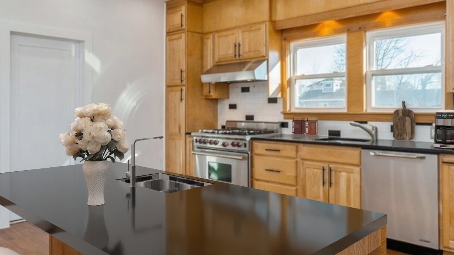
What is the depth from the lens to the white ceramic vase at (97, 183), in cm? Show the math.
Edges: (95, 161), (97, 205)
Physical size parallel to the image plane ≈ 19.7 cm
Size in pixels = √((97 - 95)² + (205 - 161)²) = 44 px
Focal length ≈ 380 px
Depth = focal length · physical size / size in pixels = 380 · 19.7 / 44 = 170.1 cm
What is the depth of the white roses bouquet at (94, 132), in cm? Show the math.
Edges: (60, 136), (125, 135)
Physical size parallel to the image plane ≈ 28.6 cm
Size in pixels = √((125 - 60)² + (136 - 135)²) = 65 px
Depth = focal length · physical size / size in pixels = 380 · 28.6 / 65 = 167.2 cm
